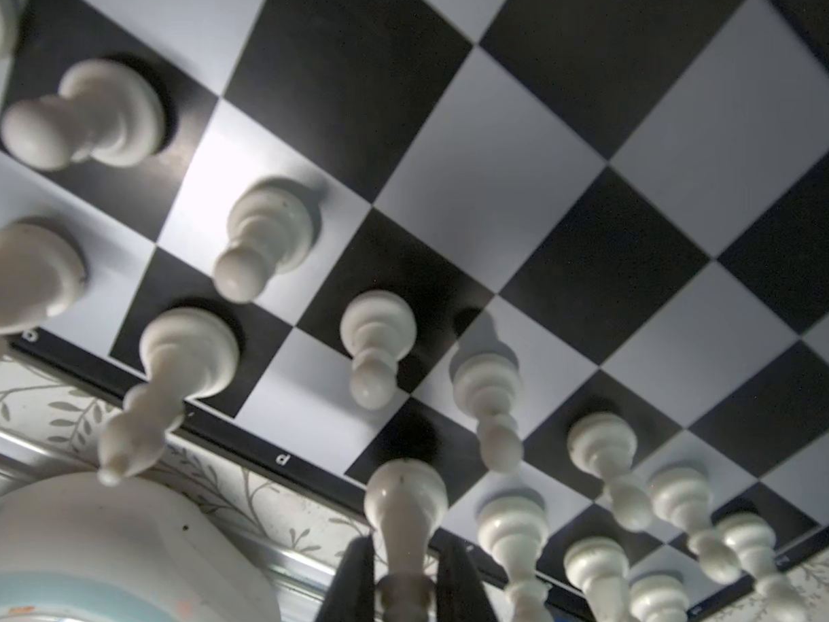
If I tell someone standing where the camera is to look right of the clock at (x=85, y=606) to find the tall white plastic chessman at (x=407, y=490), is that correct advice?

yes

Suppose the camera were aimed squarely at the tall white plastic chessman. Which way, right or left, should it pan to center the clock?

left

